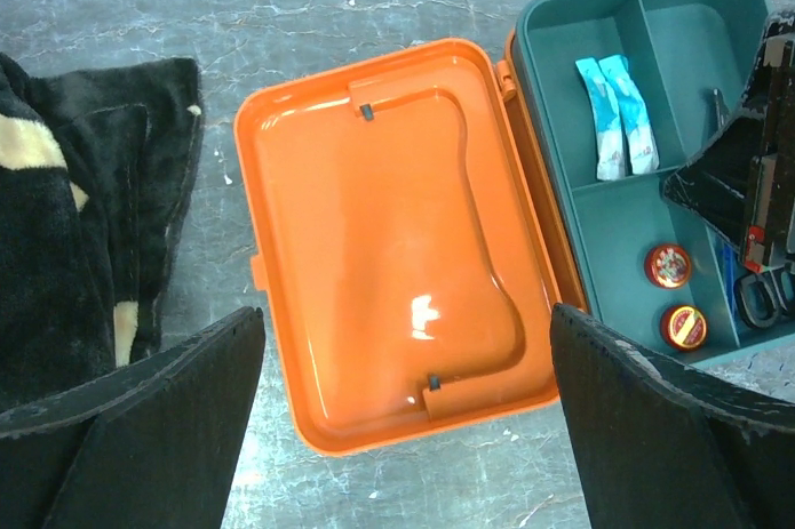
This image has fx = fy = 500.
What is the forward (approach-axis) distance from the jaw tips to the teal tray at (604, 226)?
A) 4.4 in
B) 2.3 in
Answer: A
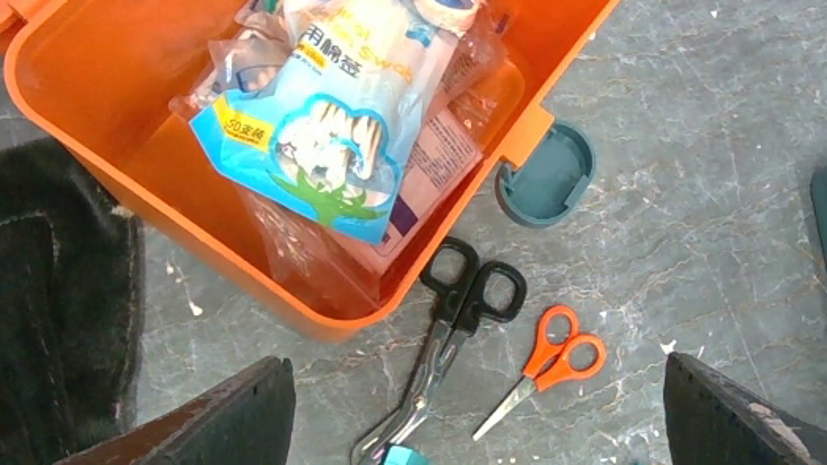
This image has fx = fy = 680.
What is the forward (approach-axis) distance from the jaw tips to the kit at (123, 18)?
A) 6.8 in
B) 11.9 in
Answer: A
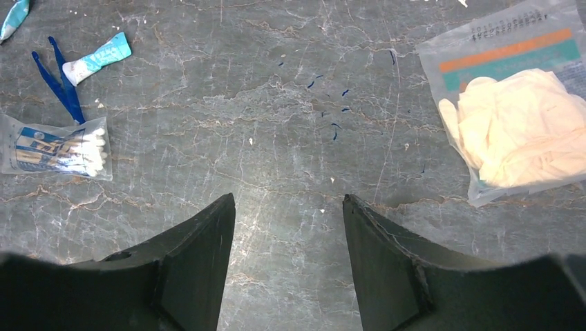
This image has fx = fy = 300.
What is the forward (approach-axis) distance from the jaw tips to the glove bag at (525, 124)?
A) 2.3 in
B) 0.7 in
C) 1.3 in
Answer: A
